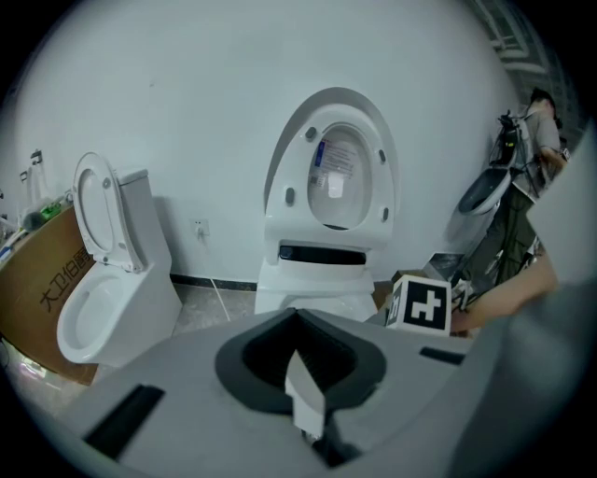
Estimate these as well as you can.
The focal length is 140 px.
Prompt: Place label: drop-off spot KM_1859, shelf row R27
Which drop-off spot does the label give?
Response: The label gives drop-off spot KM_1859.

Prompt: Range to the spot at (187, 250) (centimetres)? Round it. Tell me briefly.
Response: Estimated at 62cm.

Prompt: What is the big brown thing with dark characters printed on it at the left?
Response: It is a cardboard box.

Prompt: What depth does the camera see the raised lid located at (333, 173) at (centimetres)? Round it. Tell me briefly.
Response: It's roughly 41cm from the lens.

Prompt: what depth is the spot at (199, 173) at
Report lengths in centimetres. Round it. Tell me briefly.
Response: Estimated at 44cm.

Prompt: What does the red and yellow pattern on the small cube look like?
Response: The pattern is black and white.

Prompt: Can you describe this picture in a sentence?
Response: A wide, round-edged view from a gripper shows white toilets with their seats up against a pale wall, with a large brown box on the left and a person on the right.

